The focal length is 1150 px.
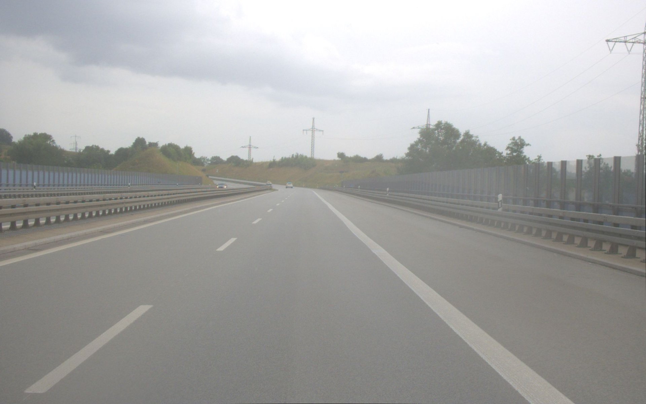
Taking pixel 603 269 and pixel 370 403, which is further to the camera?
pixel 603 269

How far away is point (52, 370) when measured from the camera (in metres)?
9.26

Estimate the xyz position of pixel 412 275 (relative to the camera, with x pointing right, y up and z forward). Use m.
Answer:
(1.53, -1.28, 19.22)

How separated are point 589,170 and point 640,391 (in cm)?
2457

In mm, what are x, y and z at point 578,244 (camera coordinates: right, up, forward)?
(6242, -1120, 27961)

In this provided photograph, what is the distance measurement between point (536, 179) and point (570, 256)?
16.3 m

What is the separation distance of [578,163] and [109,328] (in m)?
24.9

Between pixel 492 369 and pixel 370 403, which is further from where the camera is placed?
pixel 492 369

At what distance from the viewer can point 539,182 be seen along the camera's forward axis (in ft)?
133

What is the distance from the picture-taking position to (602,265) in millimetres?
22081

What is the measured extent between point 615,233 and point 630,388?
16180 mm

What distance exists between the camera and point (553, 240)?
2988cm

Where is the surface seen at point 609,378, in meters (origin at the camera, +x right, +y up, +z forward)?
(2.29, -1.42, 9.14)

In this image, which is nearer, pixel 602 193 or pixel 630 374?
pixel 630 374

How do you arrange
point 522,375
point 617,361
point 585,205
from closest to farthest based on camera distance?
point 522,375 < point 617,361 < point 585,205

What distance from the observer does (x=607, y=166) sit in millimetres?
30616

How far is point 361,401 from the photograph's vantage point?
26.8ft

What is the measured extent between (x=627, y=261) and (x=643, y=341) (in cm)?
1122

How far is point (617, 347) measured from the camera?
1104 centimetres

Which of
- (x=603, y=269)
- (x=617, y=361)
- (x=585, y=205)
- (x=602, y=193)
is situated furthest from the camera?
(x=585, y=205)

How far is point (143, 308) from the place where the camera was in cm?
1398

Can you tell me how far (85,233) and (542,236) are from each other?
1256 cm

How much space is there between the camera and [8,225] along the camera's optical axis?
92.5 ft
